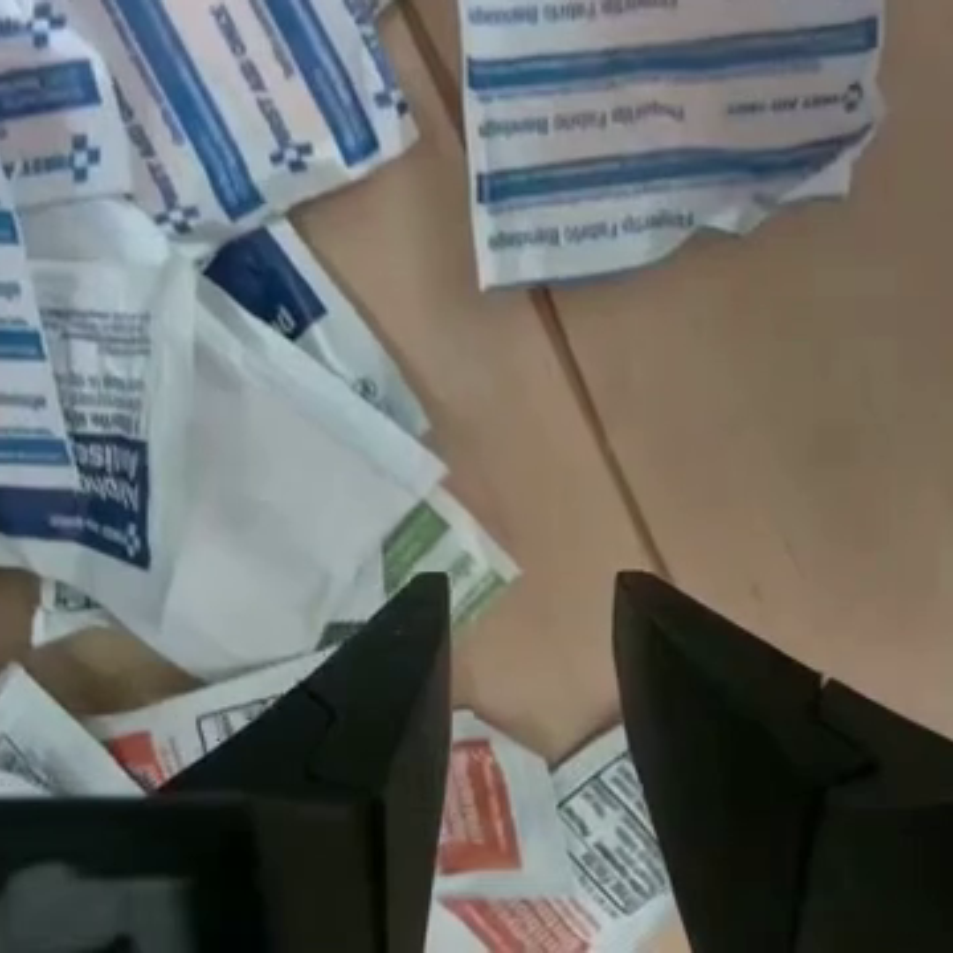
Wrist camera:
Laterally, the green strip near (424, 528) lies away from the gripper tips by 1.7 centimeters to the left.
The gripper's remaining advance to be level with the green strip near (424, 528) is 2.6 centimeters.
